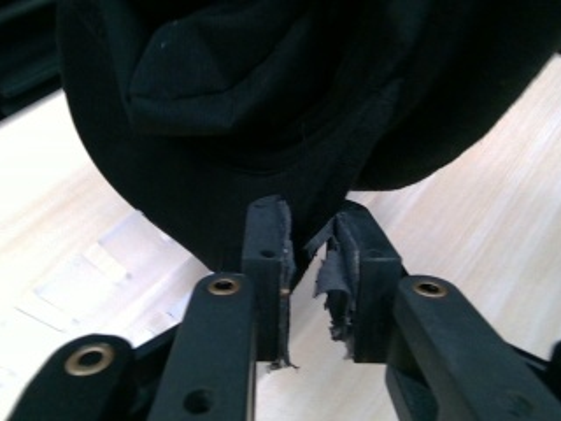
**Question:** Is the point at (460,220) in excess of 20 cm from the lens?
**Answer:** yes

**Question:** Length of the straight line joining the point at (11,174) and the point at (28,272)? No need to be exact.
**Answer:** 13 cm

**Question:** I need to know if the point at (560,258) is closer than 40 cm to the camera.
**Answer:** yes

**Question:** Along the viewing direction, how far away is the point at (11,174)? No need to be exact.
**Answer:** 36 cm

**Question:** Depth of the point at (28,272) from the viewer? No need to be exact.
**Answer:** 29 cm

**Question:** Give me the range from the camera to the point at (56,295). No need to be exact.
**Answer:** 27 cm

